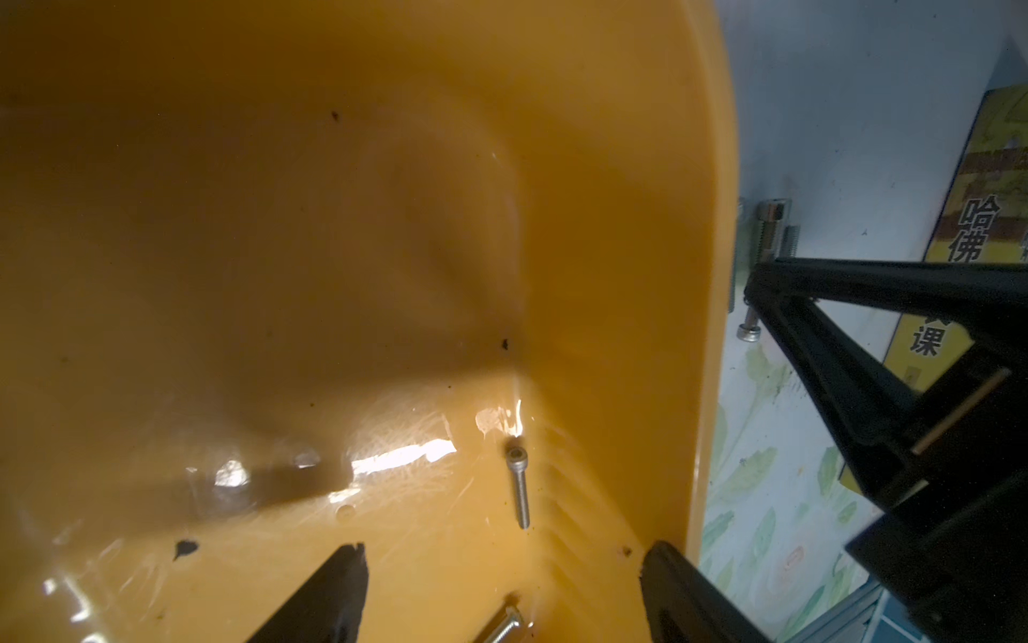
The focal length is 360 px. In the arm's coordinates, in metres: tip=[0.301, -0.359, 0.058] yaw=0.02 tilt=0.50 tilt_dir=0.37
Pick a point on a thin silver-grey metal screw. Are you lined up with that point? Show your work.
Thin silver-grey metal screw: pixel (515, 454)
Going straight down, the gripper lands at: (450, 461)
Error right in the image: about 0.026 m
Error up in the image: about -0.005 m
Image right, in the arm's axes = (cos(yaw), sin(yaw)) = (cos(0.02), sin(0.02)) = (1.000, 0.020)
Image up, in the arm's axes = (-sin(yaw), cos(yaw)) = (-0.020, 1.000)
Move = error right * image right + error up * image up = 0.026 * (1.000, 0.020) + (-0.005) * (-0.020, 1.000) = (0.026, -0.004) m
New position = tip + move = (0.301, -0.359) + (0.026, -0.004) = (0.327, -0.363) m
Length of the move = sqrt(0.026^2 + (-0.004)^2) = 0.026 m
Lined up (within 0.02 m)? 0.026 >= 0.02, so no
